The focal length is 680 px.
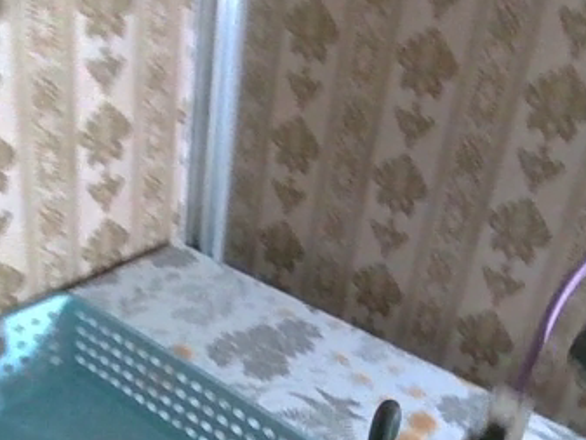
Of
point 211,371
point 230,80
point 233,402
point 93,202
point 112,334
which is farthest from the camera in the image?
point 230,80

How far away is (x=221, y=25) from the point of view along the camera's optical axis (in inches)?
30.94

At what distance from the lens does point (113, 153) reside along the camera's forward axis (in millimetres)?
770

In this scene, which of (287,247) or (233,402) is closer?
(233,402)

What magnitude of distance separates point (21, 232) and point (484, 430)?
0.520 meters

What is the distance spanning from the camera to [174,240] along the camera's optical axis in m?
0.908

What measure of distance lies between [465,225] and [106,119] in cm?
39.5

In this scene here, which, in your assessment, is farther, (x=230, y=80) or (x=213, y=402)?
(x=230, y=80)

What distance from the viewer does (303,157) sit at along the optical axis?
81.1 centimetres

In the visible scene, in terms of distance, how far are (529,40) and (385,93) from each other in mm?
162

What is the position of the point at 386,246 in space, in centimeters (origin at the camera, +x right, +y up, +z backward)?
(10.9, -3.1, -77.8)

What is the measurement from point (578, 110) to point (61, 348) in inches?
20.29

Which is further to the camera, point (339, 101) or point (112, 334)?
point (339, 101)

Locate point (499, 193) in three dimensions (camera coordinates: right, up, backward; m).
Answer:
(0.212, 0.027, -0.680)

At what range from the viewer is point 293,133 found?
81.1 cm

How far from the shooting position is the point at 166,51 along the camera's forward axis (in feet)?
2.555

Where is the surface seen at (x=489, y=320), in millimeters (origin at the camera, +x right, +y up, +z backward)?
(217, -111, -727)

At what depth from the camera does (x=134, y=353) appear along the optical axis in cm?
57.2

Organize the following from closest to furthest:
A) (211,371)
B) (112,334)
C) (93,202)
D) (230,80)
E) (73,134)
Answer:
(112,334) → (211,371) → (73,134) → (93,202) → (230,80)

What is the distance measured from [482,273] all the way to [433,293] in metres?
0.067

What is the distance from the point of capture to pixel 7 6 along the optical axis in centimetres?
61.2

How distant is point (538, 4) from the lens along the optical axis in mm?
607

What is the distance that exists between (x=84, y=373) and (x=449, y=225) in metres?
0.393
